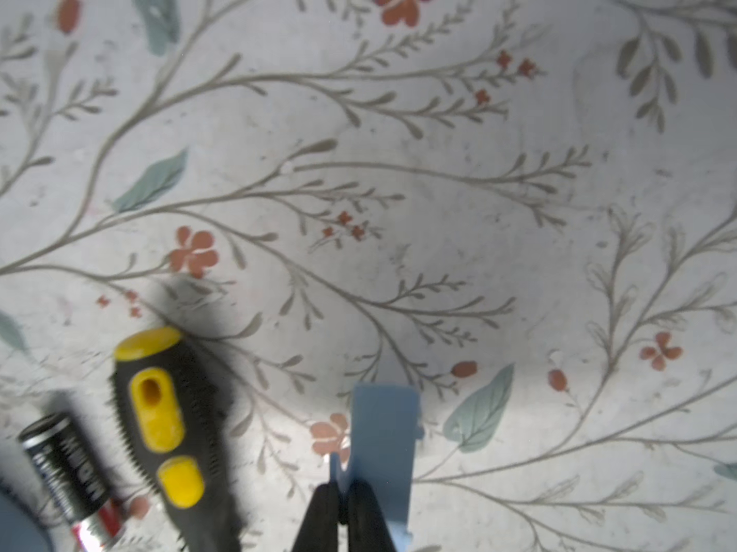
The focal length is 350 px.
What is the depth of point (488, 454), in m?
0.124
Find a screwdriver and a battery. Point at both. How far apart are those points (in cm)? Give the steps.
Screwdriver: at (172, 440), depth: about 9.8 cm
Battery: at (72, 478), depth: about 11.8 cm
Offset in the image plane: about 4.8 cm
Depth offset = 11.8 - 9.8 = 2.0 cm
Straight-line distance = sqrt(offset in the image plane^2 + depth offset^2) = sqrt(4.8^2 + 2.0^2) = 5.2 cm
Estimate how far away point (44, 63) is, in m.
0.101
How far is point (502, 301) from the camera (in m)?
0.112
